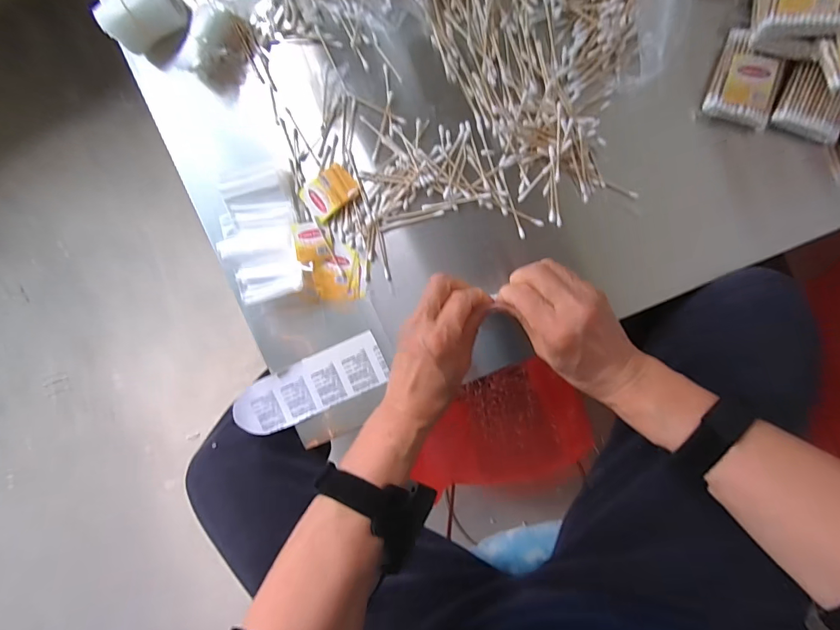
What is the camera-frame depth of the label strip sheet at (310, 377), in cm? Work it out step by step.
Opposite edges: (235, 421), (383, 354)
Actual size parallel to the image plane ≈ 18.5 cm
Size in pixels = √((383 − 235)² + (421 − 354)²) = 162 px
Focal length ≈ 420 px
Distance from the camera = focal length × actual size ÷ size in pixels = 420 × 18.5 ÷ 162 = 48.0 cm
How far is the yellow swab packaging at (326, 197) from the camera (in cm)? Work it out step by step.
Opposite edges: (308, 210), (351, 174)
Actual size parallel to the image plane ≈ 6.0 cm
Size in pixels = √((351 − 308)² + (210 − 174)²) = 56 px
Distance from the camera = focal length × actual size ÷ size in pixels = 420 × 6.0 ÷ 56 = 45.0 cm
